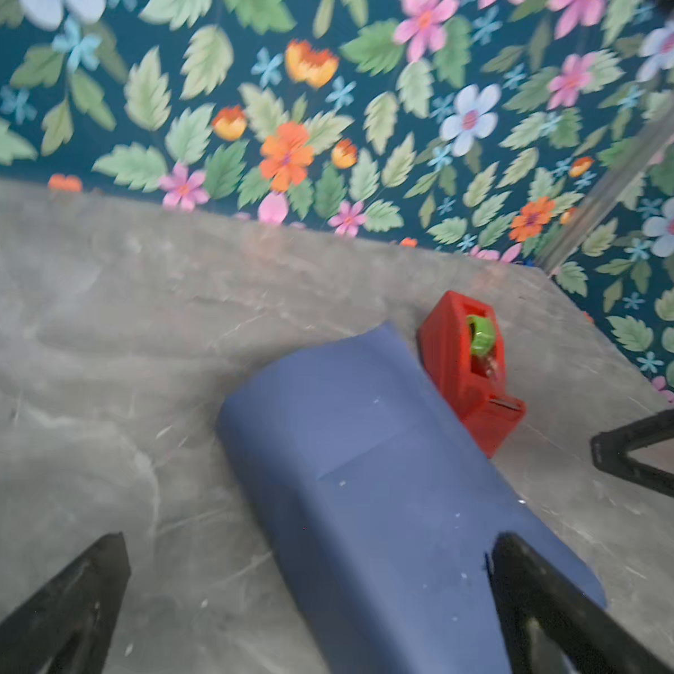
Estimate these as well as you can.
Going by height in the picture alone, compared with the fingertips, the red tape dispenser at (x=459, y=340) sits higher.
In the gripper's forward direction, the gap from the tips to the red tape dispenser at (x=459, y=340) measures 11 in.
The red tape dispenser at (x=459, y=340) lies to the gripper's right.
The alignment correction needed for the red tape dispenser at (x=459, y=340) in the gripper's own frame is 6 in to the right and 3 in down.
